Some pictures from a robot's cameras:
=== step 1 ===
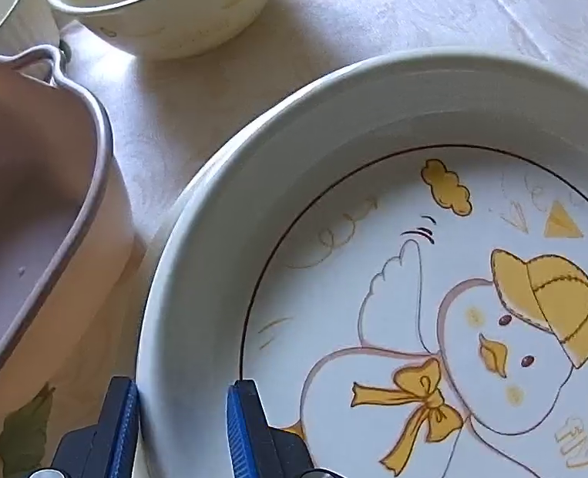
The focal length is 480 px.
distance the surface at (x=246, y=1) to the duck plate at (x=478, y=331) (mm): 152
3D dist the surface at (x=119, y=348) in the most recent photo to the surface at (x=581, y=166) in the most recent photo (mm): 168
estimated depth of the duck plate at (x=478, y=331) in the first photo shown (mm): 124
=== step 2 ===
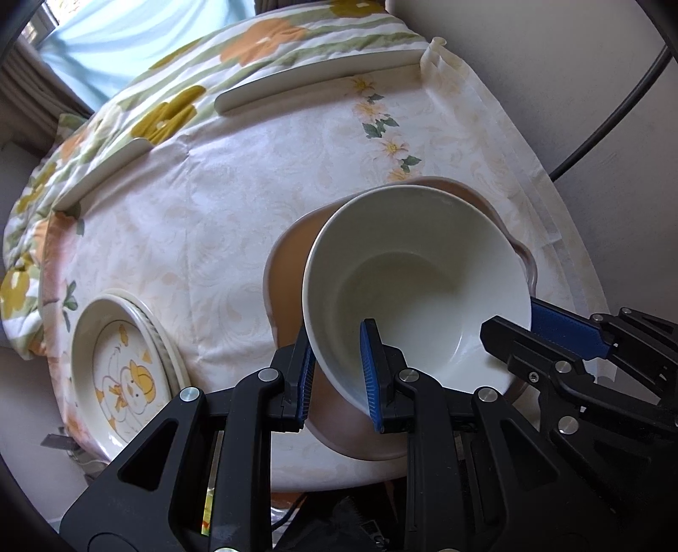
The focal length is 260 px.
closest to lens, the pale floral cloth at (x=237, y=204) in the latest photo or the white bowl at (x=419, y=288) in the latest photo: white bowl
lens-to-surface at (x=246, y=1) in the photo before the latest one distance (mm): 181
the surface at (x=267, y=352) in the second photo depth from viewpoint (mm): 178
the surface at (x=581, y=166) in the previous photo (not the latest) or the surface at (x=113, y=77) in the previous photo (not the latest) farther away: surface at (x=113, y=77) in the previous photo (not the latest)
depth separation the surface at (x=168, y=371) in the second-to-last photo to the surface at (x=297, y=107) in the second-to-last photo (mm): 23
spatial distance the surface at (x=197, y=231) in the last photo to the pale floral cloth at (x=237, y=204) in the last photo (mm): 46
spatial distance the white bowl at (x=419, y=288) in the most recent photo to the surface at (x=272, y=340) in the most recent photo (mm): 113
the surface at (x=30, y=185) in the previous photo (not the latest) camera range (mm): 197
